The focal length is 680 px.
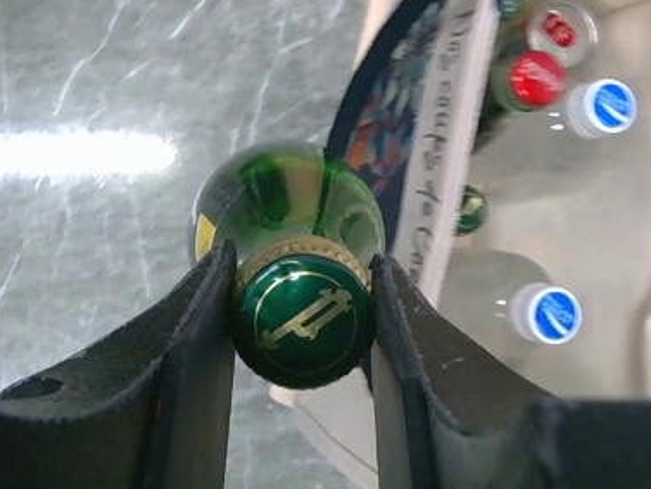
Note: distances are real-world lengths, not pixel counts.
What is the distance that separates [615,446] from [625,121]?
0.367 metres

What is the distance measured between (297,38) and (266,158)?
0.357 m

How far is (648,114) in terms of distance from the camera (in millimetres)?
396

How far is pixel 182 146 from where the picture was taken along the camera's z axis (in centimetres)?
51.3

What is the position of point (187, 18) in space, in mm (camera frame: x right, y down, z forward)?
(-107, -175, 512)

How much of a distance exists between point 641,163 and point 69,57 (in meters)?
0.403

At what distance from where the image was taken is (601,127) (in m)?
0.358

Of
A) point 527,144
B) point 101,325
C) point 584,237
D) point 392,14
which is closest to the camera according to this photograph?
point 392,14

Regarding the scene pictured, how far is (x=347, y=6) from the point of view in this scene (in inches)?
21.18

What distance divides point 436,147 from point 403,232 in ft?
0.165

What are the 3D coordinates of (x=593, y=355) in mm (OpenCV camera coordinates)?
(170, 70, 432)

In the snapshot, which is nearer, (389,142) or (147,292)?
(389,142)

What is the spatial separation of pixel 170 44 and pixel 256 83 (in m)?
0.072

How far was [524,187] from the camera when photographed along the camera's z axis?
52.5cm

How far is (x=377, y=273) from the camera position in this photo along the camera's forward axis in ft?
0.460

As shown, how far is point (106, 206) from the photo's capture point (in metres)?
0.503

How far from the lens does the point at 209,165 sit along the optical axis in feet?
1.699

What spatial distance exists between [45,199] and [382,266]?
41.4 centimetres

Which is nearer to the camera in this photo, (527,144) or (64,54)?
(527,144)

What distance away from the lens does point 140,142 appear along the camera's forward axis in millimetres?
507

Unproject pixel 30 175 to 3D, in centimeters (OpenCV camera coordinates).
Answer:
(-21.5, -5.1, 49.1)

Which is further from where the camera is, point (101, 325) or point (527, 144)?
point (101, 325)

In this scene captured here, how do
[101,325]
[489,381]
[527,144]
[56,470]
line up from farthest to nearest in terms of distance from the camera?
[101,325] > [527,144] > [489,381] > [56,470]
